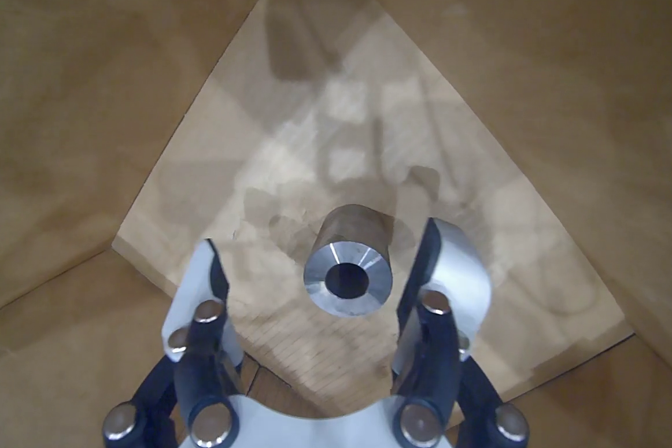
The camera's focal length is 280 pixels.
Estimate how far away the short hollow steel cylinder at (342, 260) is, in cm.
11.8
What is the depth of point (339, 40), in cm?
12.9
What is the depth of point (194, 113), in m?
0.152
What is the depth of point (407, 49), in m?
0.126
